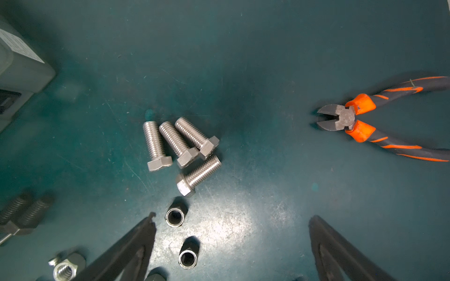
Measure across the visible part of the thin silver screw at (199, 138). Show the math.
True span ≈ 5.1 cm
Opposite edges: (179, 118), (212, 151)
Span in the image = sqrt((212 - 179)^2 + (151 - 118)^2) = 47 px
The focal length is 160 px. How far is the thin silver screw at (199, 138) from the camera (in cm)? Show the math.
Depth = focal length * true span / span in the image = 160 * 5.1 / 47 = 17.4 cm
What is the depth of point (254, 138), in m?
0.191
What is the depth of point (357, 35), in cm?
19.4
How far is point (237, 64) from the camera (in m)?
0.190
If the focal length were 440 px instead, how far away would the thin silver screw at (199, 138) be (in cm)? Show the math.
Depth = focal length * true span / span in the image = 440 * 5.1 / 47 = 47.7 cm
